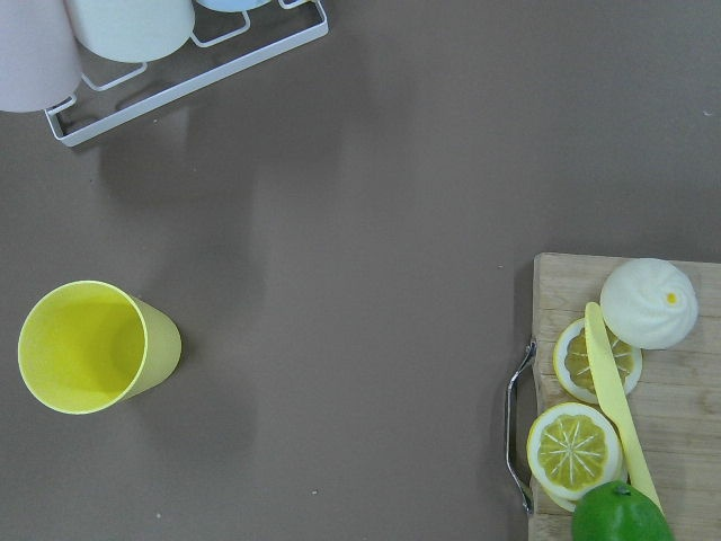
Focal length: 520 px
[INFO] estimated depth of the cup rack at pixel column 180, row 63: 0.414 meters
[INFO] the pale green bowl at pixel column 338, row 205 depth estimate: no pale green bowl in this image
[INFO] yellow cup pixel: column 96, row 345
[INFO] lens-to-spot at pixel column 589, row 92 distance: 0.403 meters
